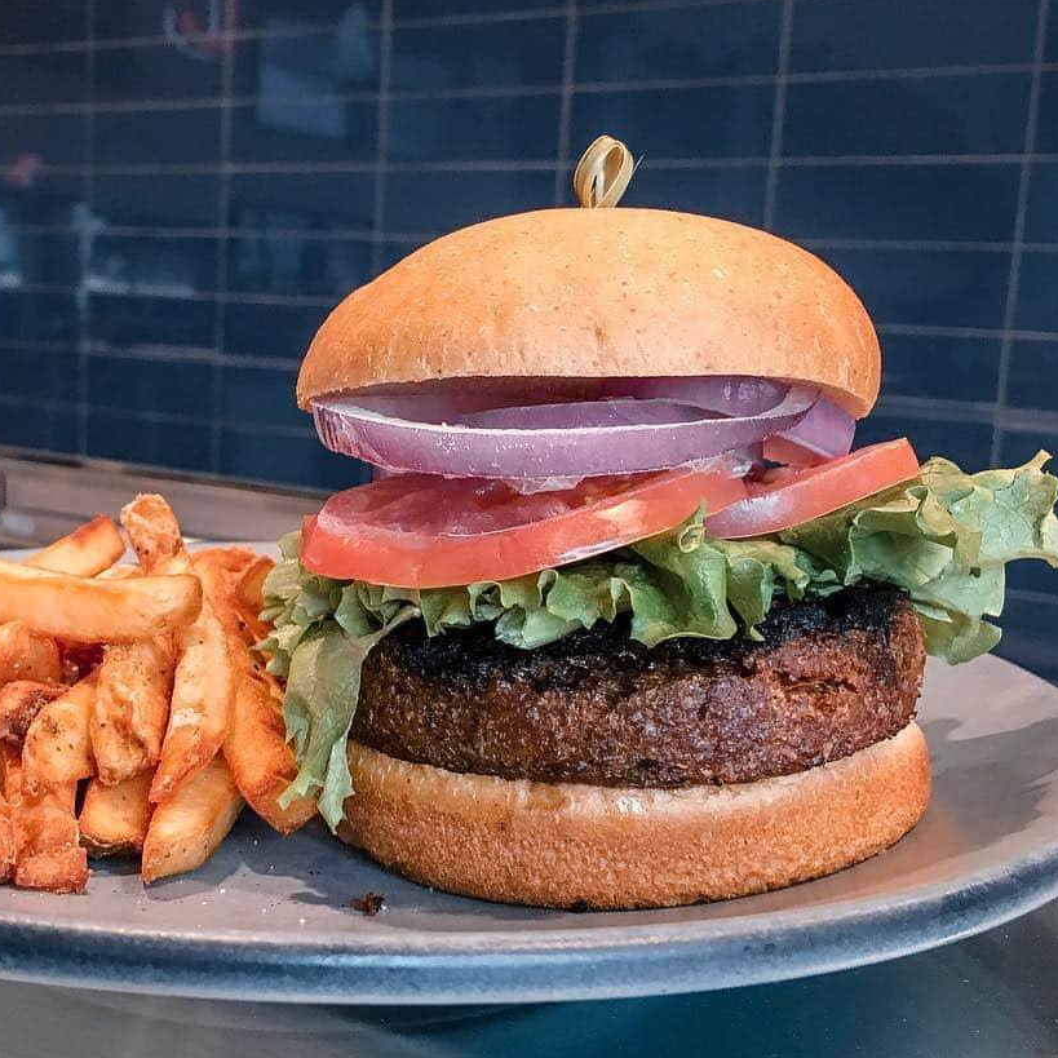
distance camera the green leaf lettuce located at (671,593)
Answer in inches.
Around 14 in
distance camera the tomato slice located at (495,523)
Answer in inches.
Around 15 in
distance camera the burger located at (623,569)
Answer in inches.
Around 14 in
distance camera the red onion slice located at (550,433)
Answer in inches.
Around 15 in
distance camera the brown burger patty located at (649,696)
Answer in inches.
Around 14 in
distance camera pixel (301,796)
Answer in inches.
Around 15 in
